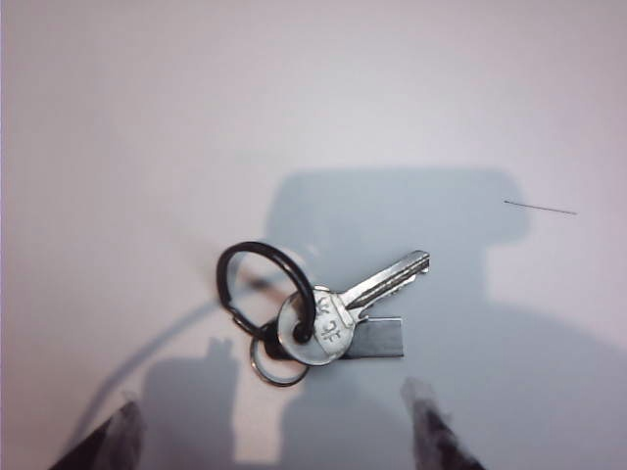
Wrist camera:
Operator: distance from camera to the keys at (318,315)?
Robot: 5.4 in
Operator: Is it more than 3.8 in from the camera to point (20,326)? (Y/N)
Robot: Y
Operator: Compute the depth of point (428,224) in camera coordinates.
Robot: 6.0 in
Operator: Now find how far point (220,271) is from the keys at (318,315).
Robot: 1.4 in
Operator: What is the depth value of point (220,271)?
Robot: 5.7 in
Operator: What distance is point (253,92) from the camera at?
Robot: 6.6 in
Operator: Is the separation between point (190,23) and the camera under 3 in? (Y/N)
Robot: N
